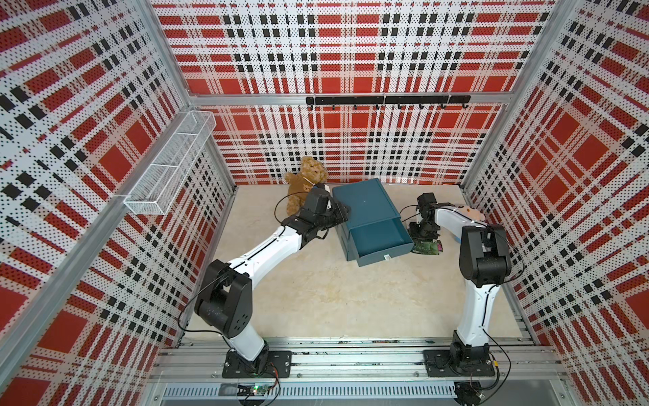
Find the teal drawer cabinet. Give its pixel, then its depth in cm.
(374, 228), 81.1 cm
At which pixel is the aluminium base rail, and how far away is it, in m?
(389, 371), 0.741 m
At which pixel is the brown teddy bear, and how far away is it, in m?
(312, 172), 1.117 m
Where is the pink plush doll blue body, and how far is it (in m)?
(475, 215), 1.043 m
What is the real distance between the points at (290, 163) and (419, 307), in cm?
83.5
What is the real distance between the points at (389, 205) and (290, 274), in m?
0.450
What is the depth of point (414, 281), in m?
0.923
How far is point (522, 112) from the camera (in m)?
0.904
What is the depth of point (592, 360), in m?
0.662
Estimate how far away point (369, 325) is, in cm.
82.2
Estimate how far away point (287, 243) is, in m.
0.574
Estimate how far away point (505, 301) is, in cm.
88.6
